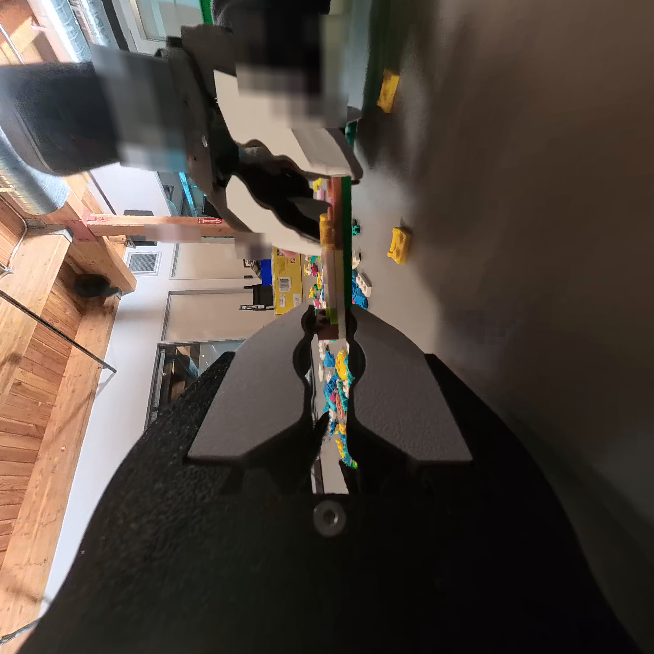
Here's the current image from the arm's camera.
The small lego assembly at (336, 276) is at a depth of 0.108 m.
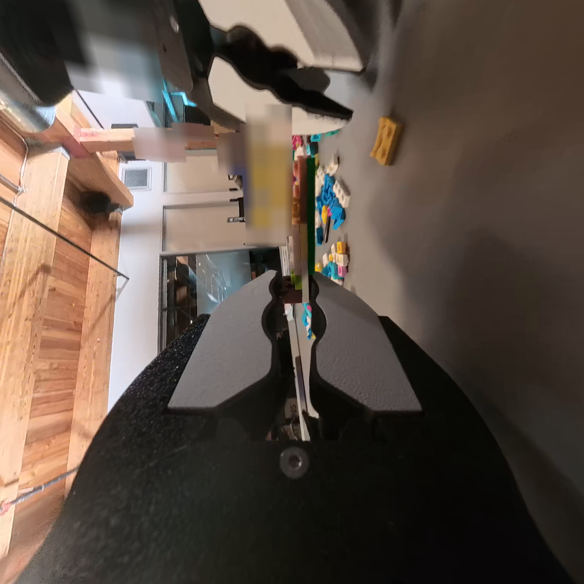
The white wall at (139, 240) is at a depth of 4.197 m.
